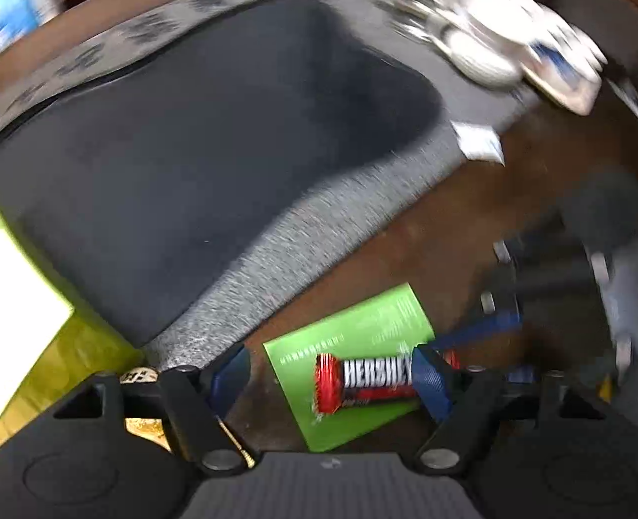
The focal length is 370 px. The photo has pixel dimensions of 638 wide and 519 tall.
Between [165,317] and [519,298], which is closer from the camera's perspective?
[519,298]

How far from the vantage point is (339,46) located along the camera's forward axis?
34.4 cm

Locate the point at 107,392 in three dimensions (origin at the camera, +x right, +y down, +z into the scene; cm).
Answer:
(-5.3, 3.3, 7.7)

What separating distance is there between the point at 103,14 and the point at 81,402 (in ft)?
1.673

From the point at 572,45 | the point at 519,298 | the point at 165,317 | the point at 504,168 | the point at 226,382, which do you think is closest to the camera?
the point at 226,382

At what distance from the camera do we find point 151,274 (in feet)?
0.722

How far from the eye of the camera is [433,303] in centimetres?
23.2

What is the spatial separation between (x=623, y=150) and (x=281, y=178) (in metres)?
0.451

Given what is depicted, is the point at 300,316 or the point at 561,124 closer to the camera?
the point at 300,316

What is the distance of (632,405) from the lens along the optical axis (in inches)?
3.86

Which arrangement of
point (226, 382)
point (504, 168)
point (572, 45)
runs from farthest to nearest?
point (572, 45) > point (504, 168) > point (226, 382)

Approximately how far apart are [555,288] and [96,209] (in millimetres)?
289

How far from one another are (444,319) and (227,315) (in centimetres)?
13.5

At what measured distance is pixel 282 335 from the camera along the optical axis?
0.698 feet

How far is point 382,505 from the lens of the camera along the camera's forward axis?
4.5 cm

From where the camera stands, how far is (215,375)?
0.112 m

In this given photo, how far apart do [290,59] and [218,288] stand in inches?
9.44

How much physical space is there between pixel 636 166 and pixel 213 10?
0.575 meters

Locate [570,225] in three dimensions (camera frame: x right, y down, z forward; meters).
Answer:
(0.116, -0.016, 0.143)

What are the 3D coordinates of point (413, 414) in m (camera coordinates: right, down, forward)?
(0.054, 0.090, 0.198)

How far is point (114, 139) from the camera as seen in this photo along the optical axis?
0.266m

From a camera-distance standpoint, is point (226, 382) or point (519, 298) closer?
point (226, 382)

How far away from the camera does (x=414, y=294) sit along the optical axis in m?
0.233
